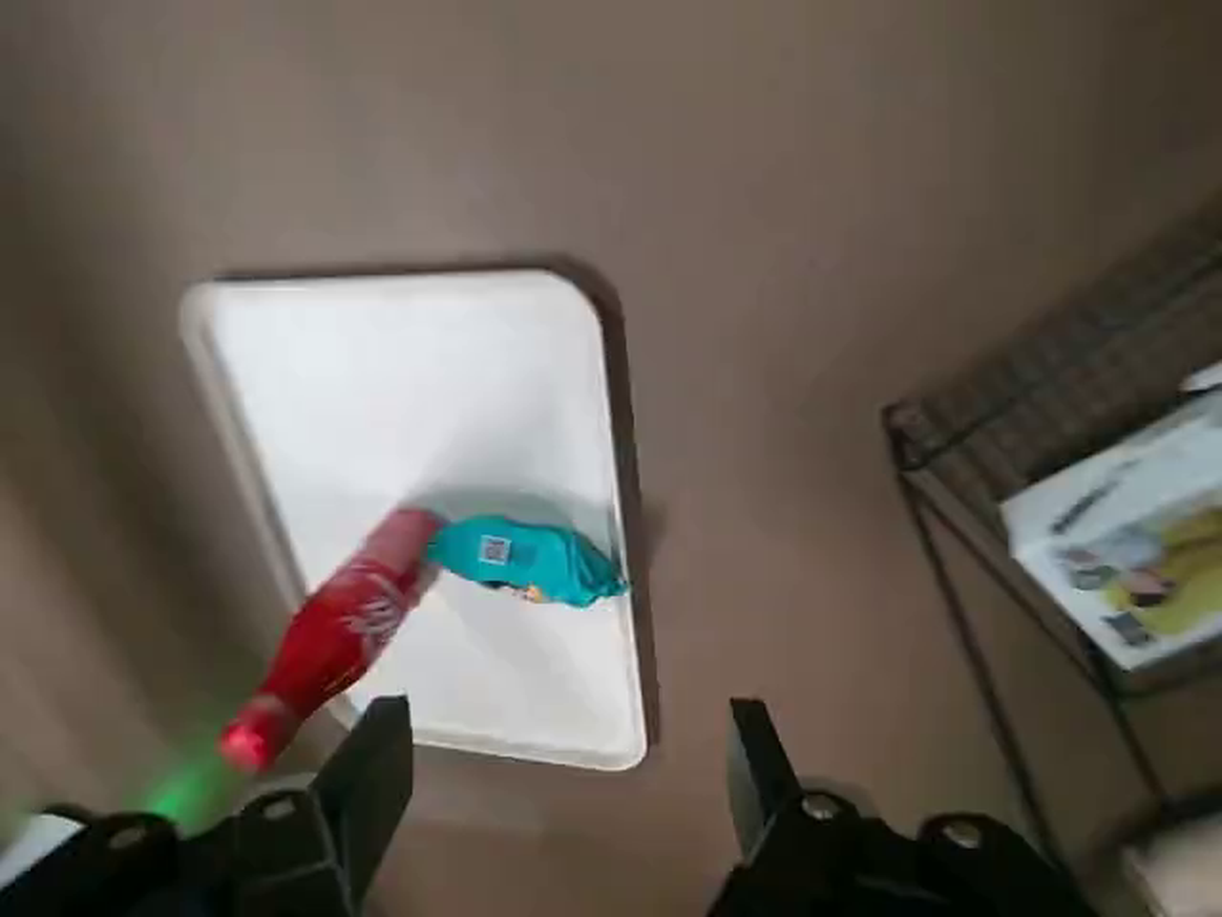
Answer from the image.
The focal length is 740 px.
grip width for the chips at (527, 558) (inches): 1.5
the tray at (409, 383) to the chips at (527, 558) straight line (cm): 12.8
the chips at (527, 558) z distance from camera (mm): 450
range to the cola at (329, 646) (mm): 387
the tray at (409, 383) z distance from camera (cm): 44.7
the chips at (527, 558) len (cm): 12.2
